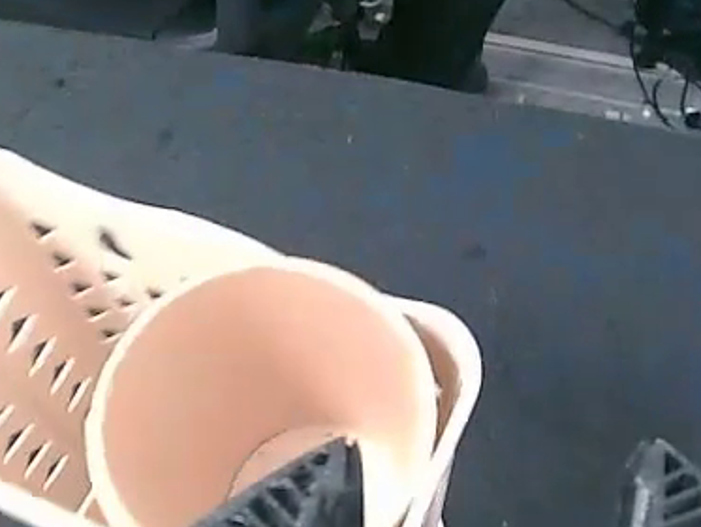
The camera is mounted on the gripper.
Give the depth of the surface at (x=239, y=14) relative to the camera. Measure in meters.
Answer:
0.75 meters.
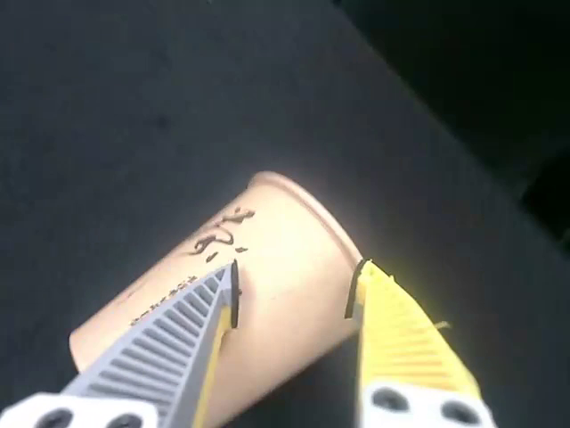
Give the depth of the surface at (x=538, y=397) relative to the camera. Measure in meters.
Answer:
0.19 meters.
